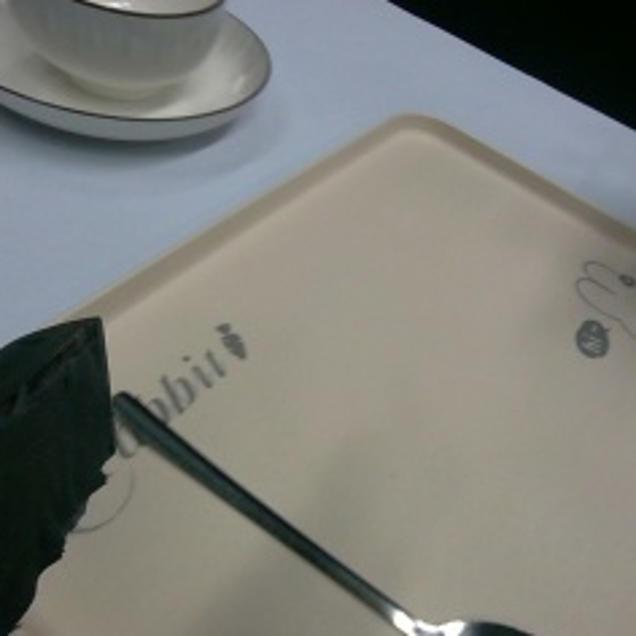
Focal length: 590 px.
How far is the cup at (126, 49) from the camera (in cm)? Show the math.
Physical span ≈ 8.7 cm
Opposite edges: (36, 49), (211, 49)
Apparent span = 211 − 36 = 175 px
Depth = focal length × physical span / apparent span = 590 × 8.7 / 175 = 29.3 cm
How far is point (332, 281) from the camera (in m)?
0.286
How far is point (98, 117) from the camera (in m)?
0.277
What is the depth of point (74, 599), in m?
0.164
